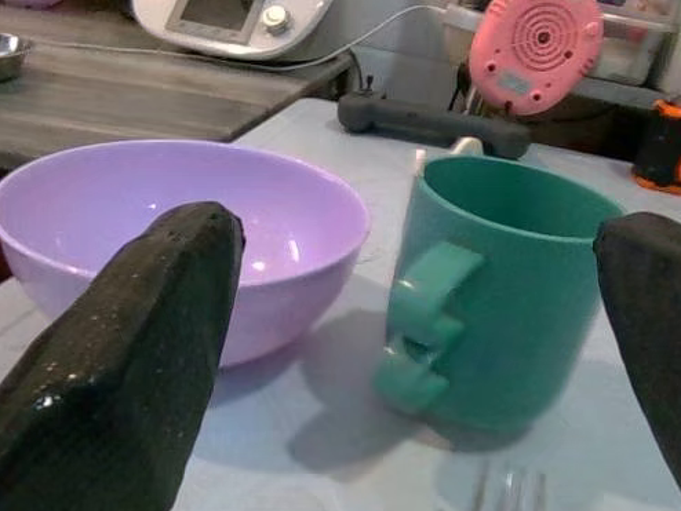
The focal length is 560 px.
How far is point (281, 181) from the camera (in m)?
0.290
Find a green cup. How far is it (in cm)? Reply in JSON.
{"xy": [495, 299], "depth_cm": 18.0}
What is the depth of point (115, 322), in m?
0.063
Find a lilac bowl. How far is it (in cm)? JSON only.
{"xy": [69, 207], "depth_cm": 23.7}
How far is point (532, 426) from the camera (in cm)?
23.1
